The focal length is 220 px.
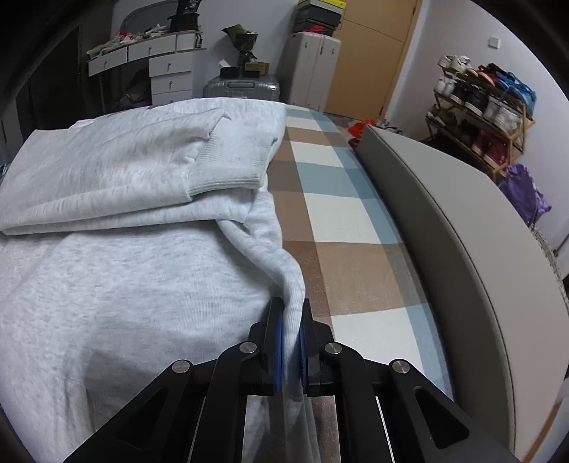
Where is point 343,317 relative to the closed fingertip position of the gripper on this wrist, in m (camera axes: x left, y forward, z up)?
(-0.034, 0.009, -0.010)

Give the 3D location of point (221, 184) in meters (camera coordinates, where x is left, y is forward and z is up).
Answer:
(0.051, 0.149, 0.045)

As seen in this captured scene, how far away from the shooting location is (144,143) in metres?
0.142

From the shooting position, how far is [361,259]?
0.177 metres

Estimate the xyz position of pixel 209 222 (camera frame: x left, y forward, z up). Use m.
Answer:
(0.063, 0.161, 0.019)

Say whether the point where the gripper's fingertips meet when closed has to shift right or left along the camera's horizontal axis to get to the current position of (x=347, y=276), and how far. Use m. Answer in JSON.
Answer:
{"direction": "right", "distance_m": 0.042}

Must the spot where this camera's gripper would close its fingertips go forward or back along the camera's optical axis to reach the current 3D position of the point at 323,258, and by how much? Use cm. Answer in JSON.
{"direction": "forward", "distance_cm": 4.1}

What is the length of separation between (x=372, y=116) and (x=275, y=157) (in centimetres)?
214.7

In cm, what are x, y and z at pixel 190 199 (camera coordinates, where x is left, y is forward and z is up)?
(7.3, 14.5, 3.4)

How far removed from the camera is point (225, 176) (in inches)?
5.91

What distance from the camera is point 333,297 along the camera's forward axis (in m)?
0.147

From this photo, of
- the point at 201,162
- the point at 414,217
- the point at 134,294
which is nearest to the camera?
the point at 134,294

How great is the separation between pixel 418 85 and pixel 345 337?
7.369ft

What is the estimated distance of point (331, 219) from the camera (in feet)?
0.654

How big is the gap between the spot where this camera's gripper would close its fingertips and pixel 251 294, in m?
0.027

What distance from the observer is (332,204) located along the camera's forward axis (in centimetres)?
21.4

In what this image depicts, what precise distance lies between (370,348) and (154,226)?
18.2 cm

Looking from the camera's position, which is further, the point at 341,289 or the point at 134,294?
the point at 341,289

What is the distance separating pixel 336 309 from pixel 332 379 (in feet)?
0.247

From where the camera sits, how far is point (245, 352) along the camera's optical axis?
0.076 metres

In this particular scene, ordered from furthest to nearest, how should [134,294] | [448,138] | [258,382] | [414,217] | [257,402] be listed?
[448,138] → [414,217] → [134,294] → [257,402] → [258,382]

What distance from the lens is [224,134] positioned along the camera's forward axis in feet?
0.554

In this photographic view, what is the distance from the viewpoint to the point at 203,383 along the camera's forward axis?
64 mm

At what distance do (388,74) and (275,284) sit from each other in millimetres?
2321

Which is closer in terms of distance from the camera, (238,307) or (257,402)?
(257,402)

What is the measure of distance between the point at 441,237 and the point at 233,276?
16.8 cm

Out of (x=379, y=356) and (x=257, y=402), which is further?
(x=379, y=356)
